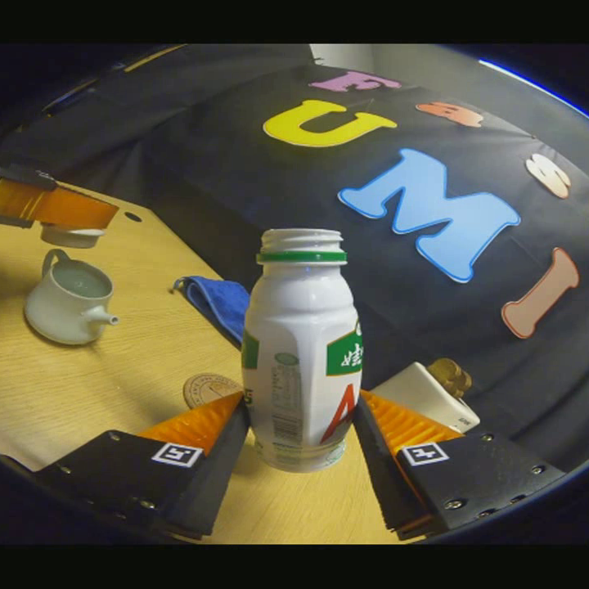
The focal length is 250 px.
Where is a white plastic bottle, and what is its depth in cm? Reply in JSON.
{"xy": [303, 342], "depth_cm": 9.9}
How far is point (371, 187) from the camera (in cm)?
46.8
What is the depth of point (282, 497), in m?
0.18
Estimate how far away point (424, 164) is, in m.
0.41
